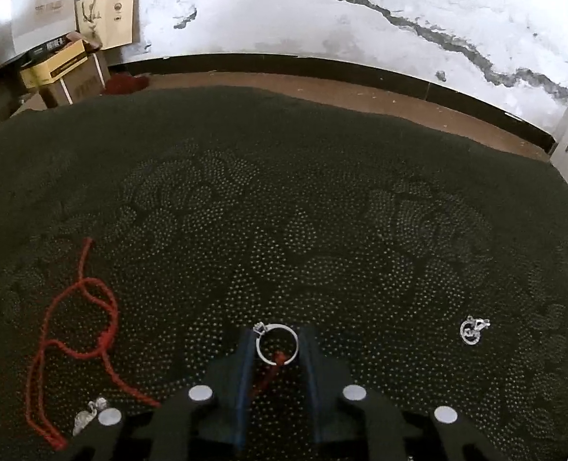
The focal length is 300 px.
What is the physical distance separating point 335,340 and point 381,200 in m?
0.094

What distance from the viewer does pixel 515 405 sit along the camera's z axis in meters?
0.098

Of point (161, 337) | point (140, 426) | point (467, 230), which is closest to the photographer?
point (140, 426)

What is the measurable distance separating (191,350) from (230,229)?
68 mm

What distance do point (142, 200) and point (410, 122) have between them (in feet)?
0.760

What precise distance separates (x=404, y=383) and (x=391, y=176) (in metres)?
0.134

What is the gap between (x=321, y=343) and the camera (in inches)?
4.86

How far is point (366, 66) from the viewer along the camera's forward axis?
1.179 meters

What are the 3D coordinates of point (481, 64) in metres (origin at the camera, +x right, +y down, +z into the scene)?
(0.897, -0.800, 0.985)

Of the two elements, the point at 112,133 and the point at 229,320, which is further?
the point at 112,133

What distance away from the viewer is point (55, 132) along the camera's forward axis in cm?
24.7

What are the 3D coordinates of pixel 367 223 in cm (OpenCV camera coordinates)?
(4.7, -0.5, 16.6)

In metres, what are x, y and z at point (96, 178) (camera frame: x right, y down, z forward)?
(-0.141, -0.043, 0.190)

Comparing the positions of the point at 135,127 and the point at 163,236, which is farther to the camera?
the point at 135,127

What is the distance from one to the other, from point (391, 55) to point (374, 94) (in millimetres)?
211

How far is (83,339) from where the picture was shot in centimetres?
11.8

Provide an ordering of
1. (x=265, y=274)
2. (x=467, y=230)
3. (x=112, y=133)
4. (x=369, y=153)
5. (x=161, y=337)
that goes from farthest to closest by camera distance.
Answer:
1. (x=112, y=133)
2. (x=369, y=153)
3. (x=467, y=230)
4. (x=265, y=274)
5. (x=161, y=337)

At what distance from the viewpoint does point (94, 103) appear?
27.8 centimetres

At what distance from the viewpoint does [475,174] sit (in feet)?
0.670

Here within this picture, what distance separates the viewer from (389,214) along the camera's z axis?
0.171 m

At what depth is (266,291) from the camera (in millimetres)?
139

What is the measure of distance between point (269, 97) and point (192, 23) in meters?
1.321
